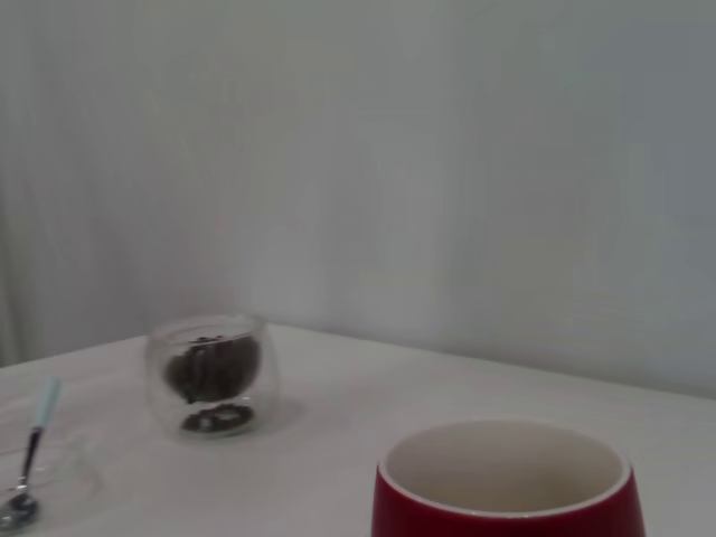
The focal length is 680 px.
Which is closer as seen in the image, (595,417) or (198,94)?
(595,417)

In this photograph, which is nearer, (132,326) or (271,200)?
(271,200)

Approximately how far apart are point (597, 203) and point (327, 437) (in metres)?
0.271

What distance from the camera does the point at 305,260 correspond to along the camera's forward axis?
0.750 m

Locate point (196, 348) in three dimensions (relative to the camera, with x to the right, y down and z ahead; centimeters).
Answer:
(-11.6, 5.4, 46.5)

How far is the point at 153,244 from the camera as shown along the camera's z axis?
3.121 ft

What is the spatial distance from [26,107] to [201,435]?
0.938 meters

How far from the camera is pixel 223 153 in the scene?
821 millimetres

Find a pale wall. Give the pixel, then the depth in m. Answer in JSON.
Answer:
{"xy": [448, 168], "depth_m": 0.609}

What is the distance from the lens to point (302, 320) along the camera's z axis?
0.769 meters

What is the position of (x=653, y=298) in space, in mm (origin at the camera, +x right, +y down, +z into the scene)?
(215, 21, 509)

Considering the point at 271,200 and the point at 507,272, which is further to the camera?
the point at 271,200

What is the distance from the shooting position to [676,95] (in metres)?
0.476

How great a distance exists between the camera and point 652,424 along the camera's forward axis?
1.489 ft

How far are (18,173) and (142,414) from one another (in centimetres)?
87.7

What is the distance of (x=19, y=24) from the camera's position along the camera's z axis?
1.167 metres

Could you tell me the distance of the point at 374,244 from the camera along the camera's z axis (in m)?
0.681

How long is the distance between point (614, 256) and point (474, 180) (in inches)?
5.37
